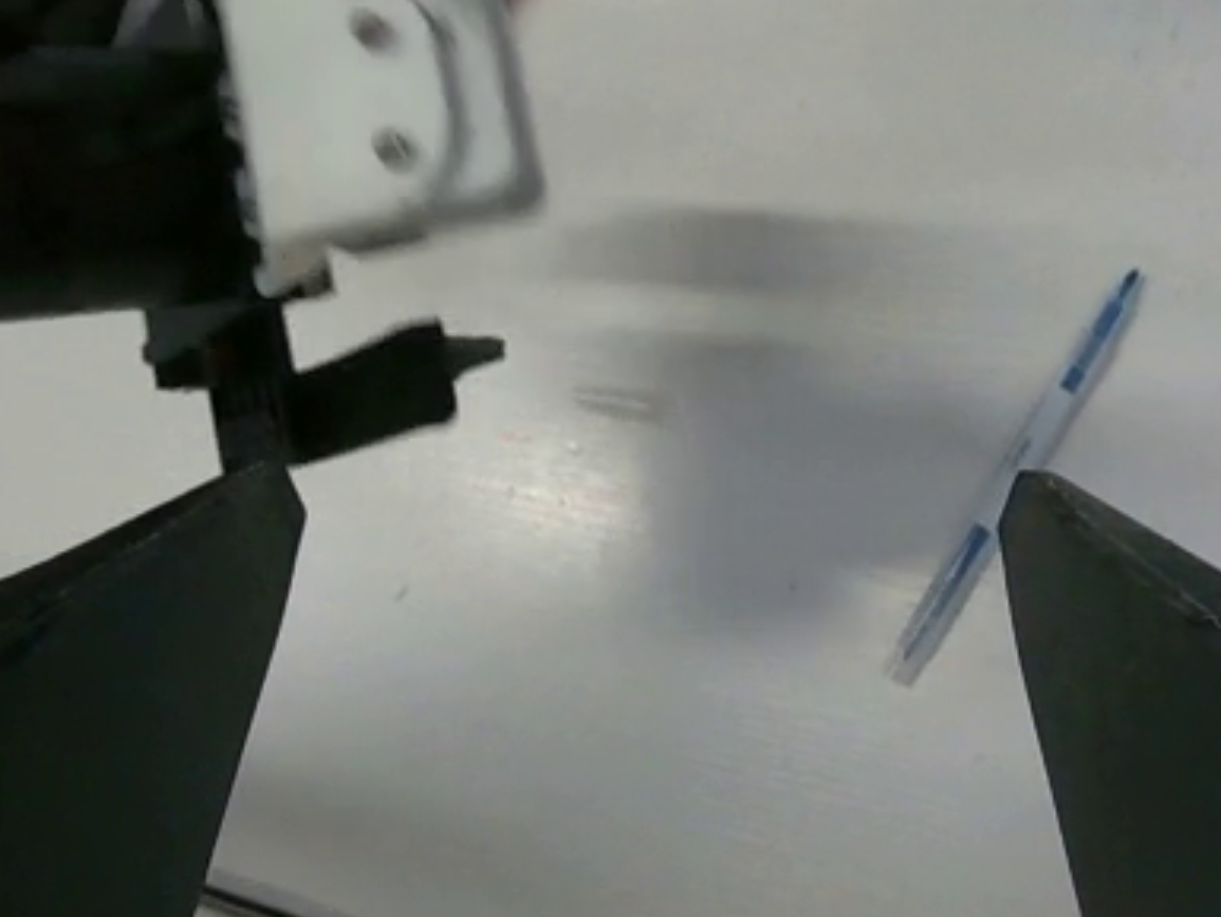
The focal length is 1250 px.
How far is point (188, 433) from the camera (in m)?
0.505
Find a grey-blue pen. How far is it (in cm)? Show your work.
Location: (968, 547)
Opposite edges: (895, 681), (1137, 272)
Apparent size = √((1137 - 895)² + (681 - 272)²) = 475 px
True size ≈ 14.5 cm
Depth = focal length × true size / apparent size = 1250 × 14.5 / 475 = 38.2 cm
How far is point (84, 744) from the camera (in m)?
0.100
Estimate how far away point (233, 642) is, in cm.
13.2
